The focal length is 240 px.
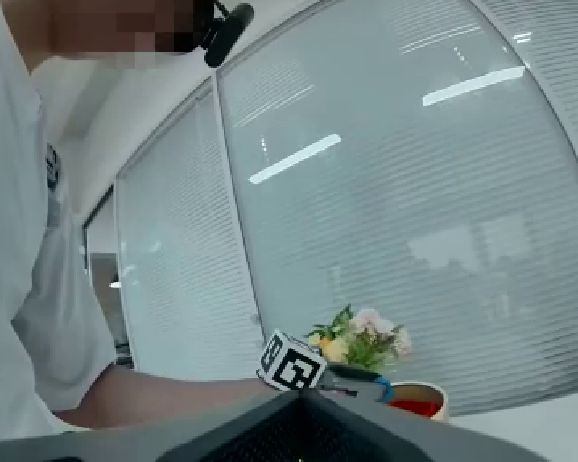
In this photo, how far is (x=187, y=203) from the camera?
1.112m

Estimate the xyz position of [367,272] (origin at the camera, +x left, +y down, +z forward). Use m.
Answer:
(-0.225, 0.116, 0.663)

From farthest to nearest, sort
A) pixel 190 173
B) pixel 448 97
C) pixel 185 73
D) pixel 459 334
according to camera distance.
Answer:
pixel 185 73 > pixel 190 173 > pixel 448 97 > pixel 459 334

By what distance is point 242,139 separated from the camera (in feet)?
3.218

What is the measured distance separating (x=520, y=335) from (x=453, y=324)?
0.612 feet

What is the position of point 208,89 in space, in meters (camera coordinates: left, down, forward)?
(0.416, -0.742, 1.181)

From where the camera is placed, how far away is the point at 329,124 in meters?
0.783

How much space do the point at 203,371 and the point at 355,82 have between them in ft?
4.202

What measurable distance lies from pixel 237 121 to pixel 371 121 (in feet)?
1.876

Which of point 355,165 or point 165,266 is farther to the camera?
point 165,266

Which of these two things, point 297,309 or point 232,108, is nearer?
point 297,309

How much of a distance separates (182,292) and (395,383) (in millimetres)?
970

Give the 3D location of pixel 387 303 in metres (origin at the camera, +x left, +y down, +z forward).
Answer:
(-0.274, 0.197, 0.622)

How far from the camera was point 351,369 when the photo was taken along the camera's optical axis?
36.7cm

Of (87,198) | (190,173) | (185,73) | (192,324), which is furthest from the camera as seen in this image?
(87,198)

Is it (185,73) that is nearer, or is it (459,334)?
(459,334)

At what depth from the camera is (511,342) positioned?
43.6cm

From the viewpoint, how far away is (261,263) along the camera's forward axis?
854mm

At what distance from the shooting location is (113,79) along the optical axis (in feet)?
6.438

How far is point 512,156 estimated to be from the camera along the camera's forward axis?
493 millimetres

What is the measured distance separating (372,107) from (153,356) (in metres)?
1.554

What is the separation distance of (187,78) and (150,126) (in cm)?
37.7

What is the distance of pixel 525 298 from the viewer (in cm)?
43.7
